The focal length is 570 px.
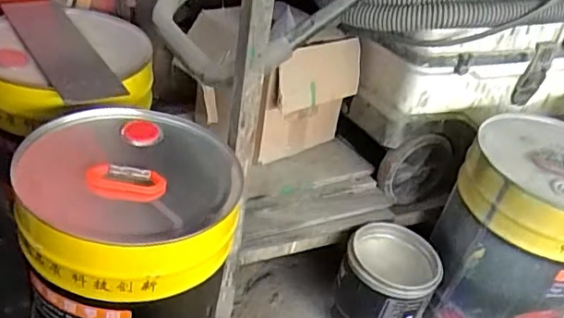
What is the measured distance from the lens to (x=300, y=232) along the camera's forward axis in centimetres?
91.3

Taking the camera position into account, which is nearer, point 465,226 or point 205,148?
point 205,148

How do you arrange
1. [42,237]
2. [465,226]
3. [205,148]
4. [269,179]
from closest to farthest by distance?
[42,237] < [205,148] < [465,226] < [269,179]

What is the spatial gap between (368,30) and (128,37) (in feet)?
1.211

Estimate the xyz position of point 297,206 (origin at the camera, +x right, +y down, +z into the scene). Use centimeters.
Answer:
(2.5, 7.8, 92.3)

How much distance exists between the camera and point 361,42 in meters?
0.958

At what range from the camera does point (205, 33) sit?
923 mm

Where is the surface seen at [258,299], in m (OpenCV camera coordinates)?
(-0.041, 0.247, 0.990)

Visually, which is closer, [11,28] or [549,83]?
[11,28]

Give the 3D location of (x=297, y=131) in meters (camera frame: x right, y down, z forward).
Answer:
(0.027, -0.047, 1.007)

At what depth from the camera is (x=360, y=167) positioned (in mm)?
1024

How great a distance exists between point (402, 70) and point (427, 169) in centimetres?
20.7

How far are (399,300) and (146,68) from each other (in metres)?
0.509

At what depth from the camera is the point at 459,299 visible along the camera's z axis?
935 millimetres

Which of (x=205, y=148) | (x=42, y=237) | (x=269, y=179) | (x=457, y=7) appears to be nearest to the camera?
(x=42, y=237)

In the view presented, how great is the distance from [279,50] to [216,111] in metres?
0.306

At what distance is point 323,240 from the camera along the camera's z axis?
0.934 m

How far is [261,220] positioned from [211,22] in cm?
33.0

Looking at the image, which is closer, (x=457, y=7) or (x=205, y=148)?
(x=205, y=148)

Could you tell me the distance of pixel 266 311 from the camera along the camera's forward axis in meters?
0.971

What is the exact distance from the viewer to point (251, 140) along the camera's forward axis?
2.413 ft

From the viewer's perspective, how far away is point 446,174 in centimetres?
109.5
